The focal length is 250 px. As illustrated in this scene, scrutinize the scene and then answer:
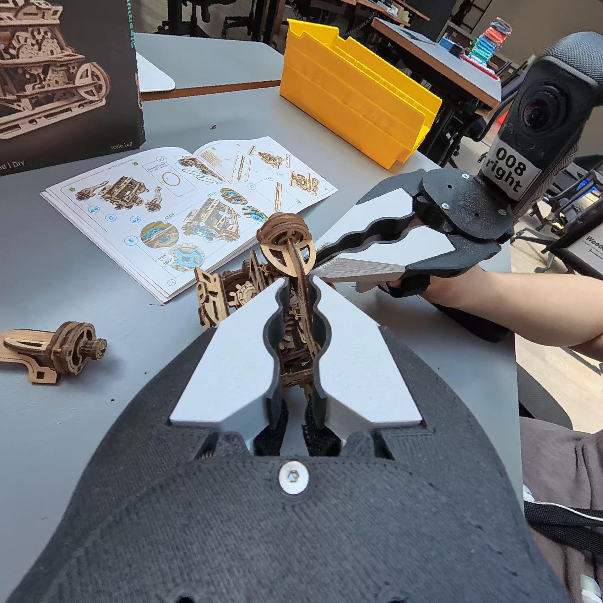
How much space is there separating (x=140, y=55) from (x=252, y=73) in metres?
0.21

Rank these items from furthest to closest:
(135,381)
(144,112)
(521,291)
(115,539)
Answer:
(144,112)
(521,291)
(135,381)
(115,539)

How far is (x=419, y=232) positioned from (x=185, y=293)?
0.606 feet

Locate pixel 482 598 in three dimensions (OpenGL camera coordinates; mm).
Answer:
(26, -43, -37)

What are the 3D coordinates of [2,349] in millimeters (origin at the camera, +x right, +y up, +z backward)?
(-163, -26, -138)

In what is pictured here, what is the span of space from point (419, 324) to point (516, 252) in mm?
2970

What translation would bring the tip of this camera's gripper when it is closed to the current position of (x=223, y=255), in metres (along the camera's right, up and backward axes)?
(-0.070, 0.027, -0.077)

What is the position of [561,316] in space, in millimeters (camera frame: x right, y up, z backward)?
(295, -17, -287)

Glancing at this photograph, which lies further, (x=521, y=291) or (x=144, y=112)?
(x=144, y=112)

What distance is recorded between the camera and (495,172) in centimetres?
18.5

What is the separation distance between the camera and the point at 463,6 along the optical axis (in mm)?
4854

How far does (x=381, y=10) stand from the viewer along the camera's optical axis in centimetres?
348.0

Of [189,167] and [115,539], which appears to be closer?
[115,539]

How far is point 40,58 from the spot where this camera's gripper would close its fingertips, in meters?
0.24

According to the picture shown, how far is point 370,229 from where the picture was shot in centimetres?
18.0

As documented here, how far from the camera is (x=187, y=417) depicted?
65mm

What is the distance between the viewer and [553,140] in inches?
5.54

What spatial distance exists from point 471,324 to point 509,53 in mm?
7583

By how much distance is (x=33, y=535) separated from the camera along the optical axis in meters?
0.12

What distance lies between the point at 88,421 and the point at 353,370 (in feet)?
0.52

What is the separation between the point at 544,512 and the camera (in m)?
0.22

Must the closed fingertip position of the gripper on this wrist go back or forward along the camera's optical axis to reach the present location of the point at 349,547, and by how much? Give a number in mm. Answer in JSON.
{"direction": "back", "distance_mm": 111}

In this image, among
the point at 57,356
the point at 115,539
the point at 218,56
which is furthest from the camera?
the point at 218,56

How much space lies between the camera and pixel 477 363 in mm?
290

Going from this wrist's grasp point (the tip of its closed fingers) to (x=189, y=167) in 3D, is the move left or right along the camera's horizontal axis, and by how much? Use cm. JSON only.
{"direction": "left", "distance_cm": 11.8}

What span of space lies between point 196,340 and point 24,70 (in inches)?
9.74

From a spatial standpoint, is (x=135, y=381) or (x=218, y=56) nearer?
(x=135, y=381)
